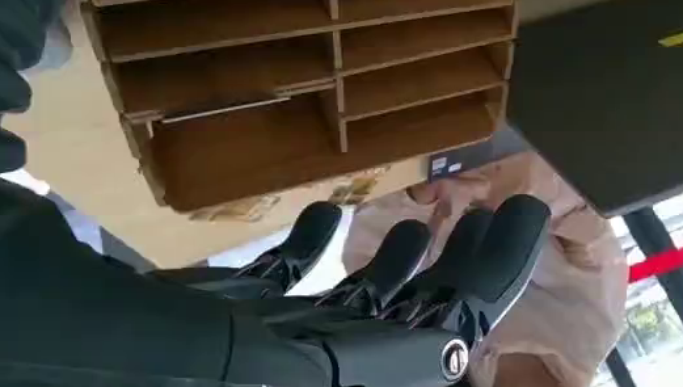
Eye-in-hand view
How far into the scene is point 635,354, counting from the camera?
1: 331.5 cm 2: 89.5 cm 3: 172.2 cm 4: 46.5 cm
1: 331.5 cm
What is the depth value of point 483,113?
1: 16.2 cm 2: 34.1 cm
2: 34.1 cm
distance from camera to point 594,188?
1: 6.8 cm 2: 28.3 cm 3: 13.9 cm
2: 28.3 cm
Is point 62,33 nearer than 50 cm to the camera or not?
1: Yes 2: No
1: Yes
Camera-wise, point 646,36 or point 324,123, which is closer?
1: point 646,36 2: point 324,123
2: point 324,123
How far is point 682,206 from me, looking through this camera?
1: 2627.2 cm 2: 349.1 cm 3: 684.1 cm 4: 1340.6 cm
2: 349.1 cm
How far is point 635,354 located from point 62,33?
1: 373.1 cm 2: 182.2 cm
1: 373.1 cm
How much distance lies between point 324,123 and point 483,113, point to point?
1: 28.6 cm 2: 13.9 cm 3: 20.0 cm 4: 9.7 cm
4: 9.7 cm
